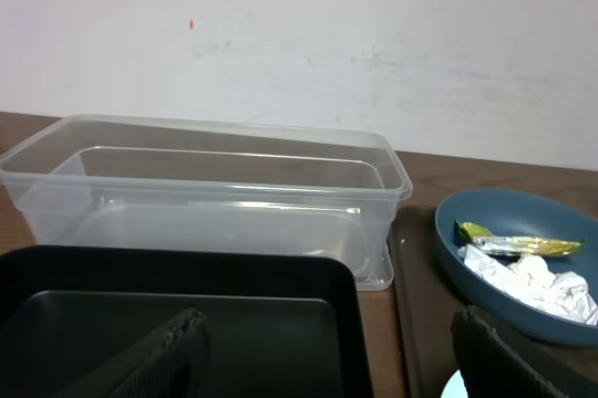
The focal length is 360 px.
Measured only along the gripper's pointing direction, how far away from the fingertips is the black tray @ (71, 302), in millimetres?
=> 149 millimetres.
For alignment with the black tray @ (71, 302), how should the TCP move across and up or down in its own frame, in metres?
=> Left: 0.206 metres, down: 0.128 metres.
